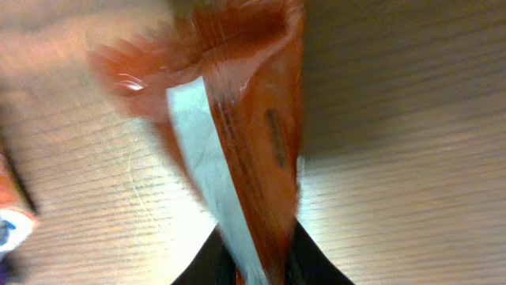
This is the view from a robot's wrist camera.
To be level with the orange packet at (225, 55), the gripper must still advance 0.6 inches.
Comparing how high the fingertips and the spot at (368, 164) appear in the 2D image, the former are lower.
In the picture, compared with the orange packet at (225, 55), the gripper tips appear lower.
